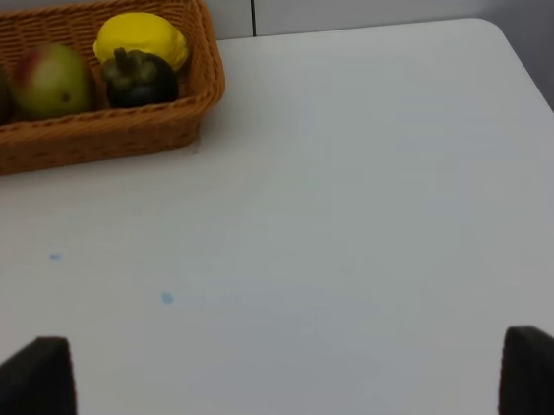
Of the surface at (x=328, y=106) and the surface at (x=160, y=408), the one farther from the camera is the surface at (x=328, y=106).
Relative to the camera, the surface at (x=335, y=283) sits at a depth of 0.441 m.
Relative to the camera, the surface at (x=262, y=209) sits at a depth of 0.491 m.
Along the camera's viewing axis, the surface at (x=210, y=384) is 0.391 m out.
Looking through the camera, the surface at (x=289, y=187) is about 0.508 m away.
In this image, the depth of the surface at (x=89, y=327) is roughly 0.421 m.
